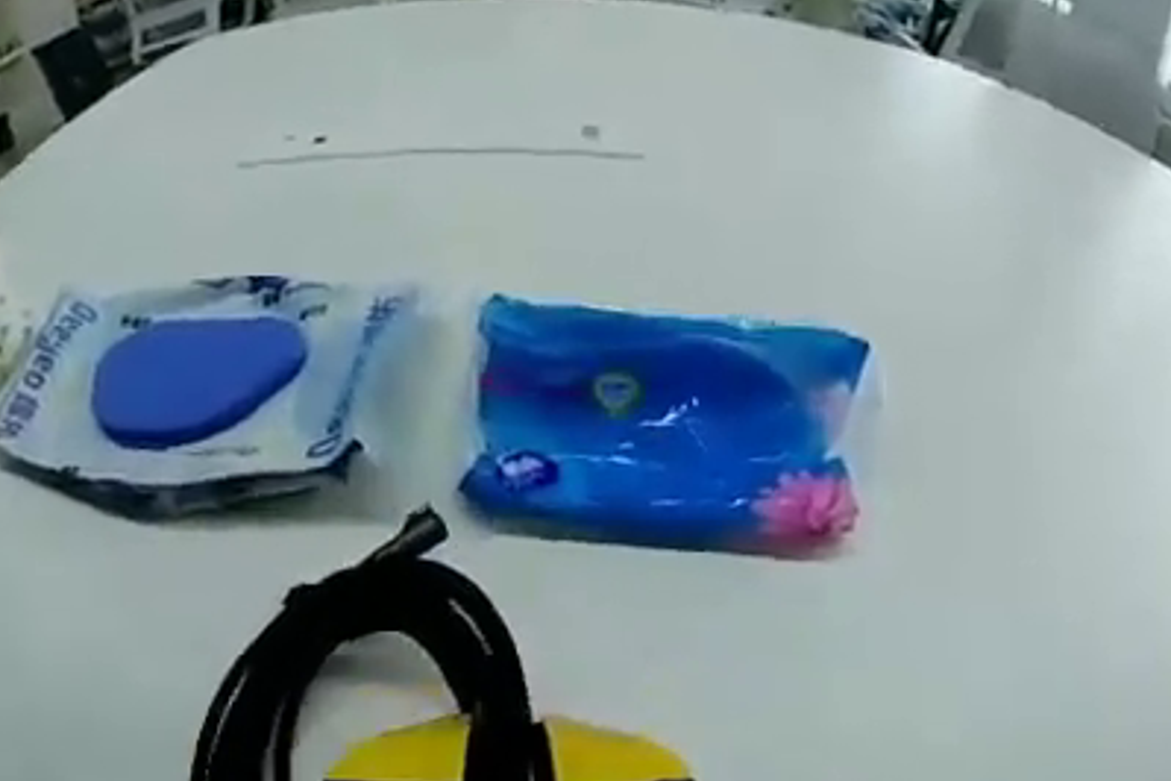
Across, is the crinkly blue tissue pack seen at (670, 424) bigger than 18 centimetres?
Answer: no
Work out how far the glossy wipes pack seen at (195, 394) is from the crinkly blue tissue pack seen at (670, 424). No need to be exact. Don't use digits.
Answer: eighteen centimetres
